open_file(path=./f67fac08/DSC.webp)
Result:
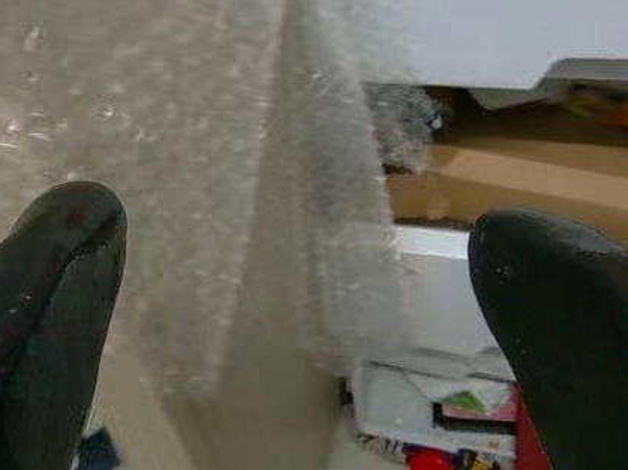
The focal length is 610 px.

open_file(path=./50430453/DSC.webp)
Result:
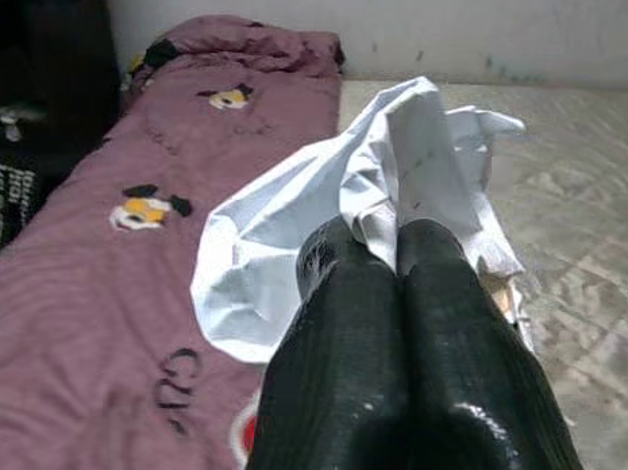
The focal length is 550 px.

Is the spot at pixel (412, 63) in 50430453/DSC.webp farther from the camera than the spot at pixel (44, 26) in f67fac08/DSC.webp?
Yes.
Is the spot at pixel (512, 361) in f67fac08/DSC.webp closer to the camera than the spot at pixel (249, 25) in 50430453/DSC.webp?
Yes.
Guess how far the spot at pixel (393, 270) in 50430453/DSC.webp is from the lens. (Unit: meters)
0.078
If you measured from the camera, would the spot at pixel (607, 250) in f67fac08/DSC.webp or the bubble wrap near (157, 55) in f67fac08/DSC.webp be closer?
spot at pixel (607, 250) in f67fac08/DSC.webp
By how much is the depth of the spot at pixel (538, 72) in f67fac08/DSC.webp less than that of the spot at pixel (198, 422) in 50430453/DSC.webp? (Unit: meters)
0.141
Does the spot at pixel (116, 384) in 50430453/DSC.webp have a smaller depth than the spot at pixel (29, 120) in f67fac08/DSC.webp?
No.
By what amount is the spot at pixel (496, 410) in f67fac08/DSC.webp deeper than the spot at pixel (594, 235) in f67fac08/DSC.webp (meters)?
0.710
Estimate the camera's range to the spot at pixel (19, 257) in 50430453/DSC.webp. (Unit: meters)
0.736
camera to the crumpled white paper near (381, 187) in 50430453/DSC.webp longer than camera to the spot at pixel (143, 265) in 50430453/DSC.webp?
No.
